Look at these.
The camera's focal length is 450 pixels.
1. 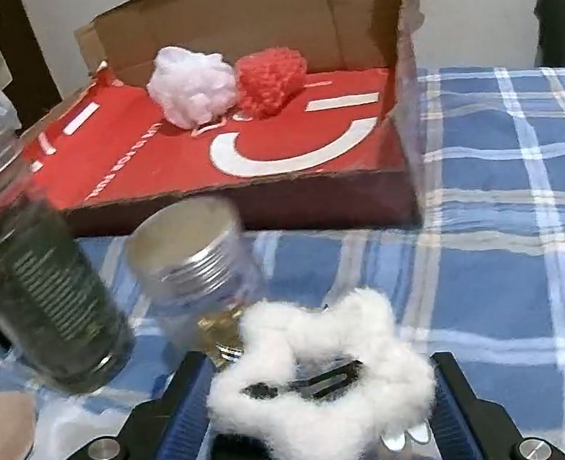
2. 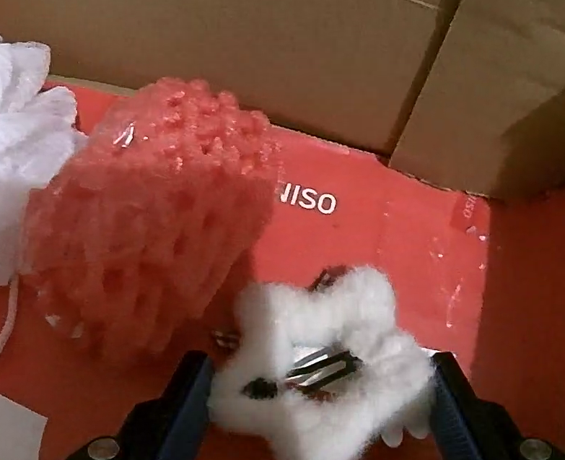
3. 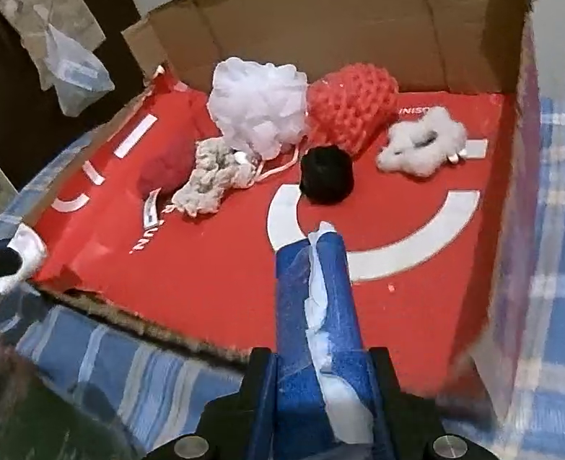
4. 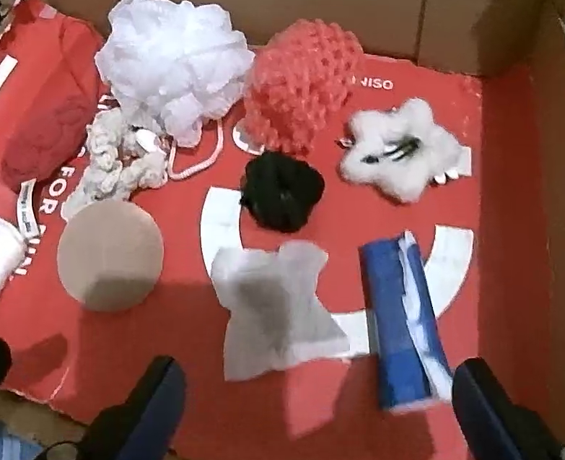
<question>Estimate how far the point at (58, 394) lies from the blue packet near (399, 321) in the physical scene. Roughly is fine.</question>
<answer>16 cm</answer>
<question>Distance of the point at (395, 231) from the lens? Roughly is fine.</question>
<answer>22 cm</answer>
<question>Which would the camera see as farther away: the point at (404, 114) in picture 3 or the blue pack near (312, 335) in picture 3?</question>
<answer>the point at (404, 114) in picture 3</answer>
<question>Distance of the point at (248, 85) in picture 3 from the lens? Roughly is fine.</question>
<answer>32 cm</answer>
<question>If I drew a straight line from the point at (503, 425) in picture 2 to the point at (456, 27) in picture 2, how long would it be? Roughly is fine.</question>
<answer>10 cm</answer>
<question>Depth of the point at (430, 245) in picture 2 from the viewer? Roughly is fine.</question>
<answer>15 cm</answer>
